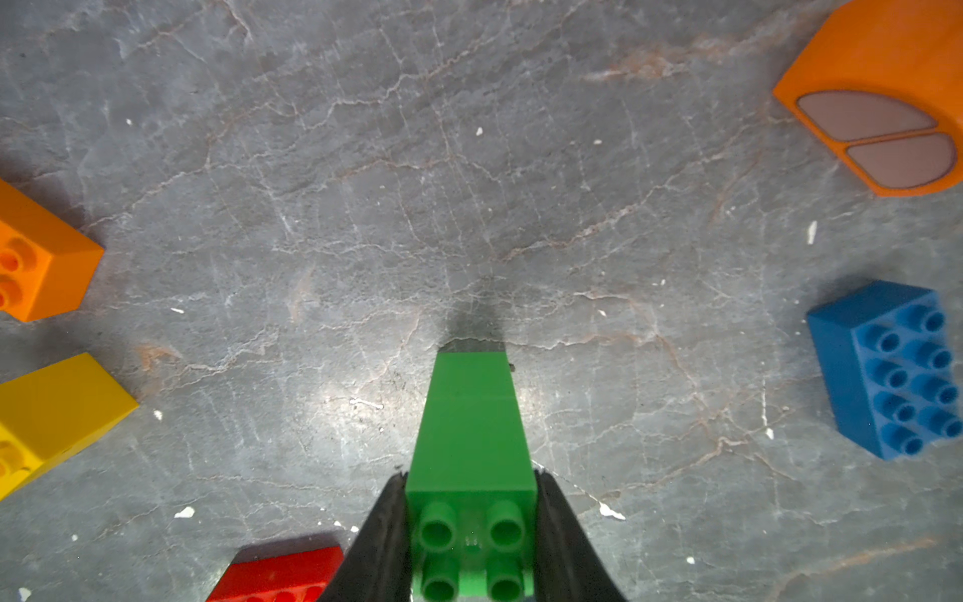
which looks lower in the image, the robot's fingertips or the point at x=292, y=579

the point at x=292, y=579

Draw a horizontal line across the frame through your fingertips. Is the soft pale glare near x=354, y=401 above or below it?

above

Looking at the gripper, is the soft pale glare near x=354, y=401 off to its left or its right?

left

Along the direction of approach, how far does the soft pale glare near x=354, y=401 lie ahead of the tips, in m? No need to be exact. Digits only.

0.06

